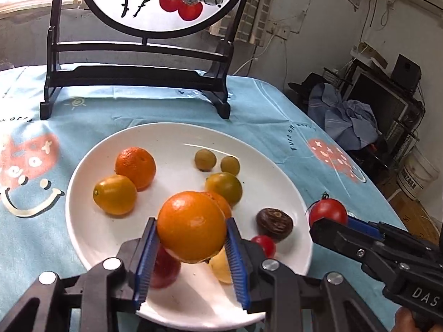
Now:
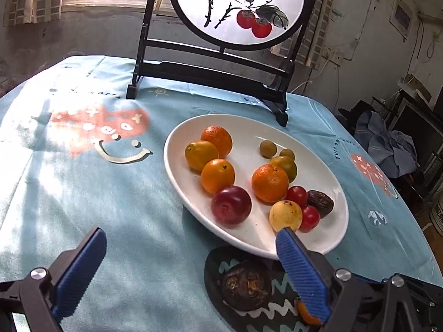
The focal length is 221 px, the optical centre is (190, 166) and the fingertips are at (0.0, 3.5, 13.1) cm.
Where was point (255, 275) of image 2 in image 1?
out of view
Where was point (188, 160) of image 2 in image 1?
[98, 204]
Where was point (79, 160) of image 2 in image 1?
out of view
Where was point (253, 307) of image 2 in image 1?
out of view
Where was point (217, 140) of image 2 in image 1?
[133, 168]
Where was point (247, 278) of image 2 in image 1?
out of view
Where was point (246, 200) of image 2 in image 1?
[169, 260]
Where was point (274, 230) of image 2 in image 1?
[219, 280]
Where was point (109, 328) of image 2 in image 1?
out of view
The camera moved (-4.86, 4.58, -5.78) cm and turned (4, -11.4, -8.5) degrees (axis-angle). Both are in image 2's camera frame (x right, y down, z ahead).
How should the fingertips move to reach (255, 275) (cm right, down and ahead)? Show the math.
In image 1: out of view, so can't triangulate
Depth ≈ 16.3 cm
Right of the camera ≈ 5.5 cm
Down from the camera ≈ 9.1 cm
Offset = (right, down, depth) - fingertips = (5.5, 9.1, 16.3) - (0.0, 3.5, 13.1) = (5.5, 5.6, 3.2) cm
Between the fingers? no
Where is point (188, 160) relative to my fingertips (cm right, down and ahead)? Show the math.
In image 1: (98, 204)
Lens distortion: too large to triangulate
Depth ≈ 25.6 cm
Right of the camera = (x - centre x) × depth / focal length = (188 - 190) × 25.6 / 221 = -0.2 cm
Down from the camera = (y - centre y) × depth / focal length = (160 - 166) × 25.6 / 221 = -0.7 cm
Offset = (right, down, depth) - fingertips = (-0.2, -0.7, 25.6) - (0.0, 3.5, 13.1) = (-0.2, -4.2, 12.5) cm
Between the fingers? no
